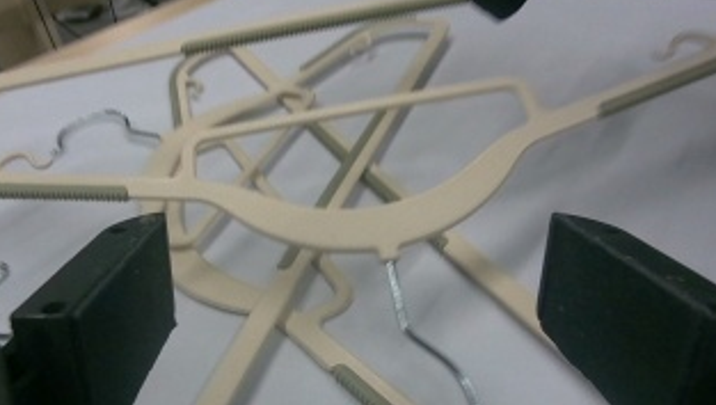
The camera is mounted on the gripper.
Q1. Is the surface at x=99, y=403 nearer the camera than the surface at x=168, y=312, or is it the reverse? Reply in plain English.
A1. Depth-wise, of the surface at x=99, y=403 and the surface at x=168, y=312, the nearer is the surface at x=99, y=403.

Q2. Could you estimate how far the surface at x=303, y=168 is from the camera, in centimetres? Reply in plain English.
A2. The distance from the camera to the surface at x=303, y=168 is 28.5 cm.

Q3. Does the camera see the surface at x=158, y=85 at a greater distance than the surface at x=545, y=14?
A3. No.

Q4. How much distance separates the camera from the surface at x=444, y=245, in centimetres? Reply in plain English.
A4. The depth of the surface at x=444, y=245 is 23.3 cm.

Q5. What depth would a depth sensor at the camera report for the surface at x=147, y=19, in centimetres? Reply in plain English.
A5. In camera coordinates, the surface at x=147, y=19 has a depth of 53.3 cm.

